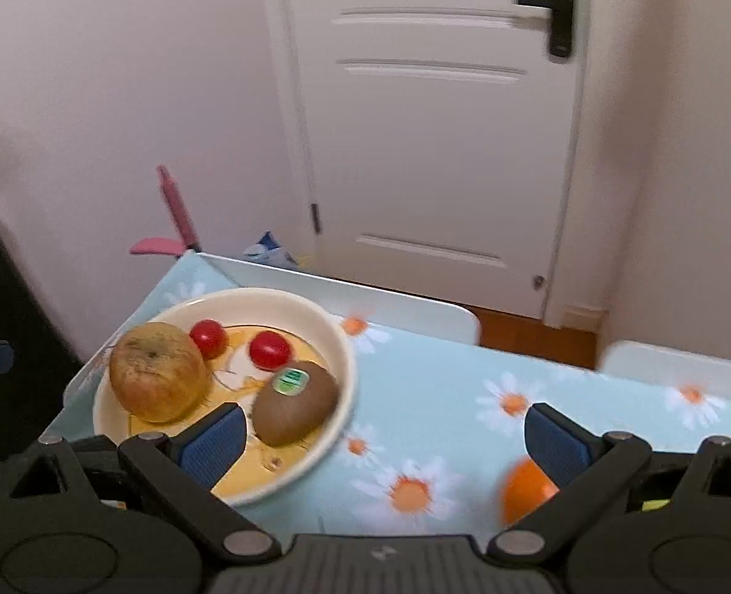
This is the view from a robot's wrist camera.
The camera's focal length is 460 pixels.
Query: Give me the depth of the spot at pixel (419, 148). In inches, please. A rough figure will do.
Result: 48 in
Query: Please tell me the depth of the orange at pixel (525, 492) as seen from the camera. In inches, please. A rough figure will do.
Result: 9 in
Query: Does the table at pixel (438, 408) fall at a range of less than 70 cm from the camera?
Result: yep
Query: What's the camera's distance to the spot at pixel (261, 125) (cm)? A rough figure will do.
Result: 122 cm
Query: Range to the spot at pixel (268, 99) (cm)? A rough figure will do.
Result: 121 cm
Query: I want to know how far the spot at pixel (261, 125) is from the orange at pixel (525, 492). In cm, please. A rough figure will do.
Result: 121 cm
